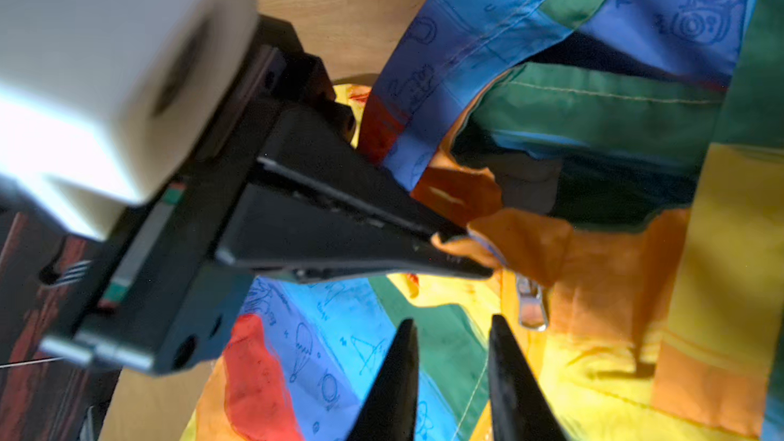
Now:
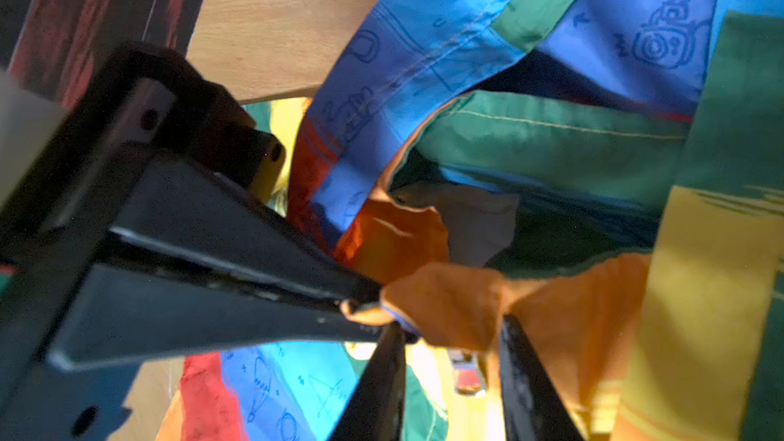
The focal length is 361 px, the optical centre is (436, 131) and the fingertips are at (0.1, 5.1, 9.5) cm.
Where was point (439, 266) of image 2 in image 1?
[514, 211]
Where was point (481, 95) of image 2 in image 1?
[532, 67]
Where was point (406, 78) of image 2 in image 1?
[463, 56]
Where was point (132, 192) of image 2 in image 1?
[271, 131]
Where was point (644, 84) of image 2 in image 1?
[682, 59]
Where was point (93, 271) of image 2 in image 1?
[247, 190]
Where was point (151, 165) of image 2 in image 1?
[284, 111]
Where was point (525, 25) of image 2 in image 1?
[572, 6]
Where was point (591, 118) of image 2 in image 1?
[632, 87]
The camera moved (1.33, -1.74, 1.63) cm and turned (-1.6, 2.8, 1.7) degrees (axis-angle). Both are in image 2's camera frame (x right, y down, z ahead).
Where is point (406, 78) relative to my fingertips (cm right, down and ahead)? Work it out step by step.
In image 1: (463, 56)
Lens distortion: small
With the camera's turn undone = (463, 56) rotated by (1.6, -2.8, -1.7) degrees = (443, 45)
Disparity in x = 443 - 406 = 37 px
Pixels from centre = 443 - 436 = 7 px
Depth = (focal length × move right - pixels from centre × move ahead) / disparity = (361 × 1.33 - 7 × 1.63) / 37 = (480.13 - 11.41) / 37 = 468.72 / 37 = 12.7 cm
Right of the camera ≈ -1.0 cm
Down from the camera ≈ -1.7 cm
Offset = (right, down, depth) - fingertips = (-1.0, -1.7, 12.7) - (0.1, 5.1, 9.5) = (-1.1, -6.8, 3.2) cm
Between the fingers? no
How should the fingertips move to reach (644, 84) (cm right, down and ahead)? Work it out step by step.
In image 1: (682, 59)
Lens distortion: small
With the camera's turn undone = (682, 59) rotated by (1.6, -2.8, -1.7) degrees = (656, 44)
Disparity in y = 44 - 84 = -40 px
Pixels from centre = 44 - 131 = -87 px
Depth = (focal length × move down - pixels from centre × move ahead) / disparity = (361 × (-1.74) - (-87) × 1.63) / (-40) = (-628.14 - (-141.81)) / (-40) = -486.33 / (-40) = 12.2 cm
Right of the camera = (x - centre x) × depth / focal length = (644 - 436) × 12.2 / 361 = 7.0 cm
Down from the camera = (y - centre y) × depth / focal length = (84 - 131) × 12.2 / 361 = -1.6 cm
Offset = (right, down, depth) - fingertips = (7.0, -1.6, 12.2) - (0.1, 5.1, 9.5) = (6.9, -6.7, 2.7) cm
Between the fingers? no
